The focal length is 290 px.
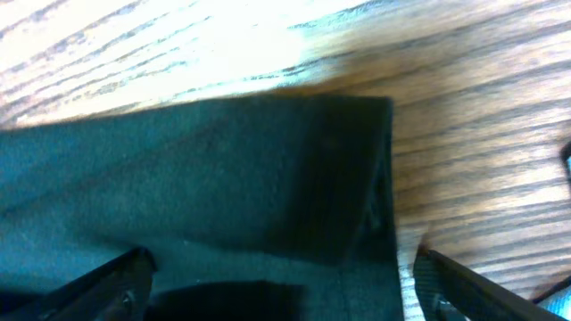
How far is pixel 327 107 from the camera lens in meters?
0.081

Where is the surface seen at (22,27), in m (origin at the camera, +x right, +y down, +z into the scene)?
(-0.079, -0.040, 0.088)

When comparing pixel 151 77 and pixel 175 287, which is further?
pixel 175 287

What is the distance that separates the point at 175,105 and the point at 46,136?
4.8 centimetres

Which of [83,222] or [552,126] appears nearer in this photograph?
[552,126]

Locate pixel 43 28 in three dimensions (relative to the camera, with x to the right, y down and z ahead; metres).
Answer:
(-0.073, -0.040, 0.087)

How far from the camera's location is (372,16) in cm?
7.4

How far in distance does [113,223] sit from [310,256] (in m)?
0.068

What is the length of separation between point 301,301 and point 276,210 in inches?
1.56

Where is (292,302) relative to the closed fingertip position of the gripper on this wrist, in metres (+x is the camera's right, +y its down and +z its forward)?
(0.004, 0.018, 0.012)

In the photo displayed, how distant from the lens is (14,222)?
4.12 inches

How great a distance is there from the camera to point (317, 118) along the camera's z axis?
0.082m

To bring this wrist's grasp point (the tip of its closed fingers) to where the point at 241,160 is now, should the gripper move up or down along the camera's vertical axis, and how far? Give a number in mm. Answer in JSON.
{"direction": "up", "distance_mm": 34}

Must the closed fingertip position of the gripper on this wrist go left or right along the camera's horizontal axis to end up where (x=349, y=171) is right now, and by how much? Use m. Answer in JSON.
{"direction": "right", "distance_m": 0.020}

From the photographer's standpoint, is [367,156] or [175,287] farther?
[175,287]

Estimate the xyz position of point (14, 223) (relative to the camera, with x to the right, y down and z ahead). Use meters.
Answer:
(-0.098, 0.023, 0.105)

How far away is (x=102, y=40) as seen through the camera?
0.086 meters

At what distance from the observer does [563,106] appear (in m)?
0.075

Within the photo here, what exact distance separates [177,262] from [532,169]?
0.116m

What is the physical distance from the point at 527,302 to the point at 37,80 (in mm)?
146

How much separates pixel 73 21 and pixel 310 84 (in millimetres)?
73

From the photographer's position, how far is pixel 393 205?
0.091 m

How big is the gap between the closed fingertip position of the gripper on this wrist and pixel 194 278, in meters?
0.036

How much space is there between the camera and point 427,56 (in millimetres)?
76

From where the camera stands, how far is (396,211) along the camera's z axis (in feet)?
0.300
